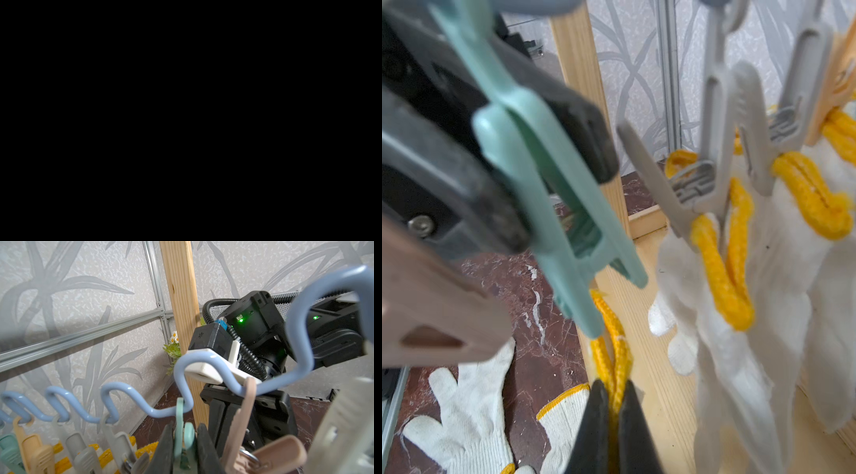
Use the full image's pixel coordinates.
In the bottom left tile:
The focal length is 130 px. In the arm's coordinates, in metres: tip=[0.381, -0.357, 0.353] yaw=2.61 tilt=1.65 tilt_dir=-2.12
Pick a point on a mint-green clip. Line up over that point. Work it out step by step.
Mint-green clip: pixel (179, 422)
Going straight down, the gripper lands at: (186, 430)
Offset right in the image ≈ -0.001 m
Offset up in the image ≈ -0.011 m (measured in the arm's xy plane; from this camera angle, the point appears above the landing spot)
Image right, in the arm's axes = (cos(yaw), sin(yaw)) = (cos(2.61), sin(2.61)) = (-0.862, 0.507)
Image up, in the arm's axes = (-sin(yaw), cos(yaw)) = (-0.507, -0.862)
Move = offset right * image right + offset up * image up = -0.001 * (-0.862, 0.507) + (-0.011) * (-0.507, -0.862) = (0.006, 0.009) m
New position = tip + move = (0.381, -0.357) + (0.006, 0.009) = (0.387, -0.348) m
Length of the move = sqrt(0.006^2 + 0.009^2) = 0.011 m
Lined up to begin with (within 0.02 m)? 0.011 < 0.02, so yes
